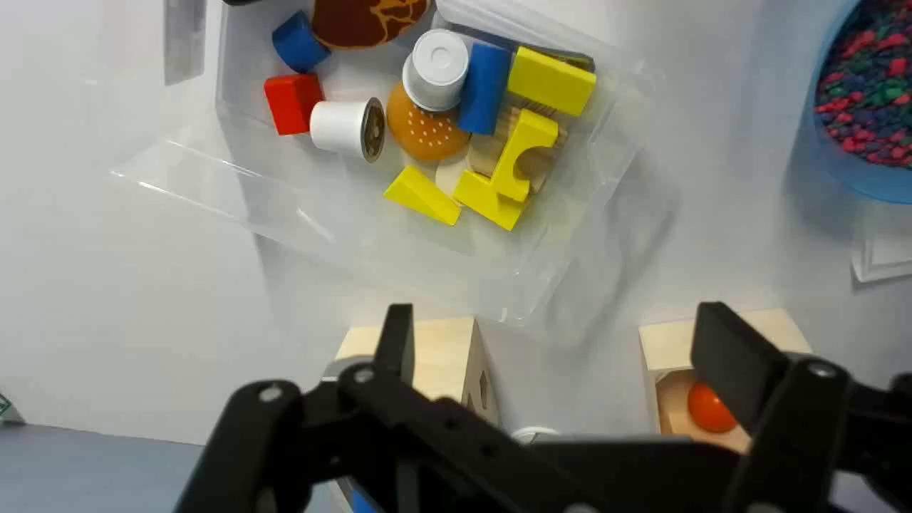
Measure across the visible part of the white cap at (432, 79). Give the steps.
Real size ~ 5.8 cm
Endpoints: (425, 109), (445, 30)
Apparent size = sqrt((445 - 425)**2 + (109 - 30)**2) = 81 px
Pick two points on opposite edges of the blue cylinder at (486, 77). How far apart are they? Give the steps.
Real size ~ 6.0 cm
Endpoints: (474, 132), (494, 47)
Apparent size = sqrt((494 - 474)**2 + (132 - 47)**2) = 87 px
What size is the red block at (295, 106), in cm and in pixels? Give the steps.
Real size ~ 4.3 cm
Endpoints: (292, 75), (298, 133)
Apparent size = sqrt((298 - 292)**2 + (133 - 75)**2) = 58 px
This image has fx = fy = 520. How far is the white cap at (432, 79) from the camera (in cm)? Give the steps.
Depth = focal length * real size / apparent size = 520 * 5.8 / 81 = 37.2 cm
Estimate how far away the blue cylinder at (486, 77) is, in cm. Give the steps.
Depth = focal length * real size / apparent size = 520 * 6.0 / 87 = 35.9 cm
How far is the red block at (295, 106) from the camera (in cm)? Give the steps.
Depth = focal length * real size / apparent size = 520 * 4.3 / 58 = 38.6 cm
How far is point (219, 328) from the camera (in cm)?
59.6
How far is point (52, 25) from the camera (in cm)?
42.8
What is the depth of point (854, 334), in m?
0.487
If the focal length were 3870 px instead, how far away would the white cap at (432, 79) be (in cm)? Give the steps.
Depth = focal length * real size / apparent size = 3870 * 5.8 / 81 = 277.1 cm
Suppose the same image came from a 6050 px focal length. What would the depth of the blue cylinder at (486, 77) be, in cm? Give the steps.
Depth = focal length * real size / apparent size = 6050 * 6.0 / 87 = 417.2 cm
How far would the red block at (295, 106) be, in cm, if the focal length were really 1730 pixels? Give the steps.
Depth = focal length * real size / apparent size = 1730 * 4.3 / 58 = 128.3 cm
